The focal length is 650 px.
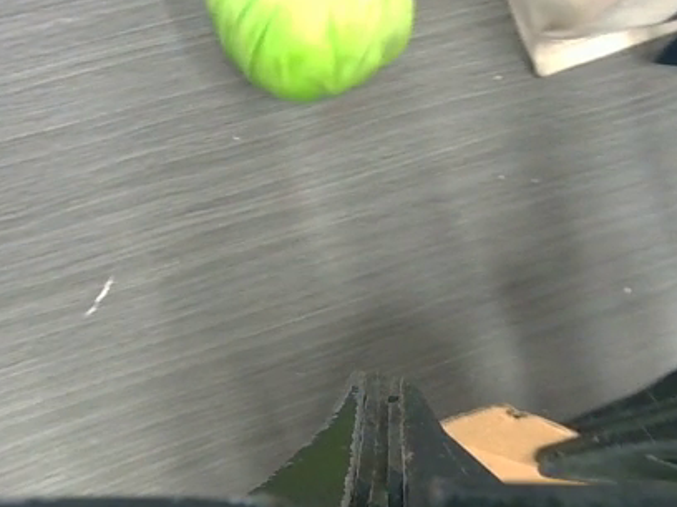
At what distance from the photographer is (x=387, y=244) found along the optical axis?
0.375 meters

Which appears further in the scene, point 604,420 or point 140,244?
point 140,244

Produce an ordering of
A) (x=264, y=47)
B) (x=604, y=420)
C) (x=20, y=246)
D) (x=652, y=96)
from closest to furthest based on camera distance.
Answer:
(x=604, y=420)
(x=264, y=47)
(x=20, y=246)
(x=652, y=96)

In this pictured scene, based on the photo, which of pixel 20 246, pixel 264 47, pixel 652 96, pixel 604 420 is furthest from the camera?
pixel 652 96

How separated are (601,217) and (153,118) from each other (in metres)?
0.264

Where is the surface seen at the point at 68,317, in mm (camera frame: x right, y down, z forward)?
(-143, 35, 358)

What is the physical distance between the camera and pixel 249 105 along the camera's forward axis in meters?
0.368

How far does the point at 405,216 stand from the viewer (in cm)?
37.7

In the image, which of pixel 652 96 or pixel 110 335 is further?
pixel 652 96

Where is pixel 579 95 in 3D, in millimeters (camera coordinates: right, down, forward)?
(145, -95, 388)

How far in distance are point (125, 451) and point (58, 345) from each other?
67 millimetres

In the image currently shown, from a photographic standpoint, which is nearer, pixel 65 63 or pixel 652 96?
pixel 65 63

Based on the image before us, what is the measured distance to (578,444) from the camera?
7.98 inches

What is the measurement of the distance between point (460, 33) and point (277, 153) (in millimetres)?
126

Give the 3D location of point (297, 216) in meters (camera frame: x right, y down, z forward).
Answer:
(-0.022, -0.020, 0.371)

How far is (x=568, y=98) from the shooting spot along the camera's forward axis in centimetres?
38.7

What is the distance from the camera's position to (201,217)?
365 millimetres

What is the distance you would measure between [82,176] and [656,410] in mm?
300

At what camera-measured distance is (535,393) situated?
15.10 inches

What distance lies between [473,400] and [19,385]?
0.251m

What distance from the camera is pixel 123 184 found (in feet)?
1.186

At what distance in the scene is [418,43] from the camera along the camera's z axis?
0.378m

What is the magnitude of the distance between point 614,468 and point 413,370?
0.601 feet
